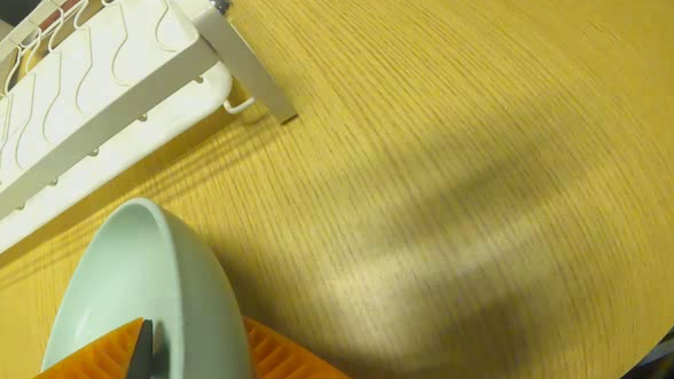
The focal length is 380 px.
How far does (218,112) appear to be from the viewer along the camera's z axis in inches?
9.35

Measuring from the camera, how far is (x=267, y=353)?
111 mm

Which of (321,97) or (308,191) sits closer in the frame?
(308,191)

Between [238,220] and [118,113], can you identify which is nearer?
[118,113]

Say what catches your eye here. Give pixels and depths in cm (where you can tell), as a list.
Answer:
- wooden table (482,149): 17.7 cm
- pale green plate (172,344)

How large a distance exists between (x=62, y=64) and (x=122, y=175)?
20.5 cm

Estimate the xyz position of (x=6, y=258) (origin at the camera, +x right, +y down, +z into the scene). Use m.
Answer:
(-0.295, 0.081, 0.242)

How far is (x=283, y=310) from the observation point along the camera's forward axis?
0.542ft

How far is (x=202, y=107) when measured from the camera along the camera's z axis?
200 millimetres

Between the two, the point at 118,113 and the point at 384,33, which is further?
the point at 384,33

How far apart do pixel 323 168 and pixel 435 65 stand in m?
0.096

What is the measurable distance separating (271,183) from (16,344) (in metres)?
0.255

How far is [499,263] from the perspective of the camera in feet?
0.488

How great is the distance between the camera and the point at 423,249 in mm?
163

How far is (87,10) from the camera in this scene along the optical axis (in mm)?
325

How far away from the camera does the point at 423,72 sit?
0.674ft

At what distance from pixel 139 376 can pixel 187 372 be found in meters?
0.026

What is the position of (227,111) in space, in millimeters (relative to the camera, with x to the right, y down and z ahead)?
(-70, -60, 236)
